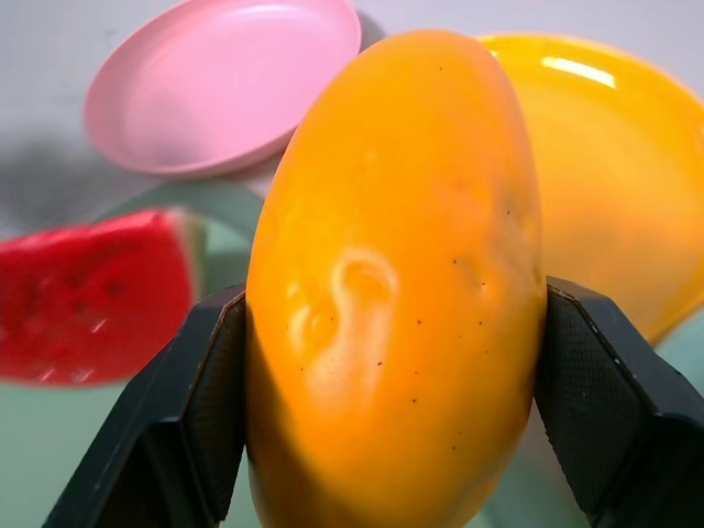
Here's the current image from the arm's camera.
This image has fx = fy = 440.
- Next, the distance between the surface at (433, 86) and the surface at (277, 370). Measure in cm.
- My estimate is 5.8 centimetres.
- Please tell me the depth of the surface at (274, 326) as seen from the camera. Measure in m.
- Its depth is about 0.072 metres.
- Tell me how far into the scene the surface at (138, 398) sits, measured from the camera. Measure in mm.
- That's 61 millimetres.
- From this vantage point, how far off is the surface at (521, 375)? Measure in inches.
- 2.9 inches or so.
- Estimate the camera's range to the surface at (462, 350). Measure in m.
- I'd estimate 0.066 metres.
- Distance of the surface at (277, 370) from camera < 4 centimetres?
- Nope.
